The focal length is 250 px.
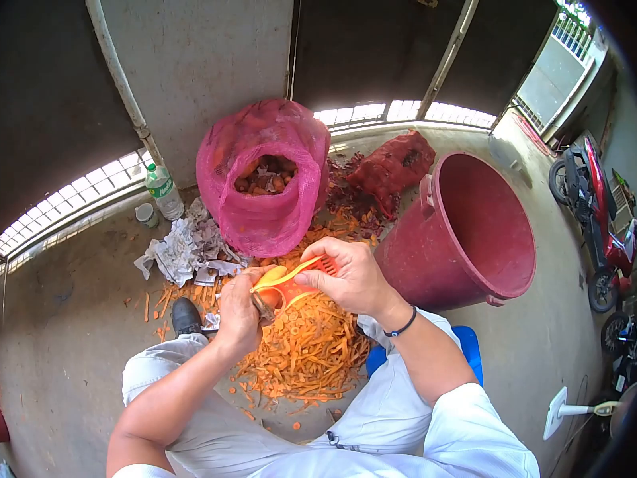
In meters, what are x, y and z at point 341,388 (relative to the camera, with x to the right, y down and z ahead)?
(0.100, 0.544, 0.775)

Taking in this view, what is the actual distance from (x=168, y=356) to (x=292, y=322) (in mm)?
432

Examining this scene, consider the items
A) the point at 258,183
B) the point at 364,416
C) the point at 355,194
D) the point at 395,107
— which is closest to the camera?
the point at 364,416

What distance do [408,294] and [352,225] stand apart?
1.341 feet

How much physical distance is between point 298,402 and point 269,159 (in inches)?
33.89

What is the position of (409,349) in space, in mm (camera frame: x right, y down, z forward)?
(135, 157, 312)

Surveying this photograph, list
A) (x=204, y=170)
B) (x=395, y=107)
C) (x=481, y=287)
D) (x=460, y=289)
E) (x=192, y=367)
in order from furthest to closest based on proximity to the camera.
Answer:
(x=395, y=107)
(x=204, y=170)
(x=460, y=289)
(x=481, y=287)
(x=192, y=367)

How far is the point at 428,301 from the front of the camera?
68.0 centimetres

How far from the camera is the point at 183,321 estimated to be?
704 mm

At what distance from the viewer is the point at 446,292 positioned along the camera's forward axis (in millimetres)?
589

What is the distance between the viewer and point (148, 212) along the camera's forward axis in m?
0.816

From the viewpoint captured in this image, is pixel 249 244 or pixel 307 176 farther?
pixel 249 244

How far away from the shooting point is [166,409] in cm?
21.3

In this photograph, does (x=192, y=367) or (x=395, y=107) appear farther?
(x=395, y=107)

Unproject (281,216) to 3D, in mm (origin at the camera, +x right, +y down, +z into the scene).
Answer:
(-113, -68, 739)

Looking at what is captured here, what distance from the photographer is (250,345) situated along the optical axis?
0.964 ft

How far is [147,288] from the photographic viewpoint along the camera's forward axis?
0.781 metres

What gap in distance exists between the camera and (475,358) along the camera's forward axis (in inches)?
22.37

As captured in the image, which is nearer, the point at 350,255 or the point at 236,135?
the point at 350,255

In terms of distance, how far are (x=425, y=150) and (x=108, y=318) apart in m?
1.750

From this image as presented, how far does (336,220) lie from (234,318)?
0.810 metres

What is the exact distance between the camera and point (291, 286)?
1.037 feet

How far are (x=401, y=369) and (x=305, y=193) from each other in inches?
18.93
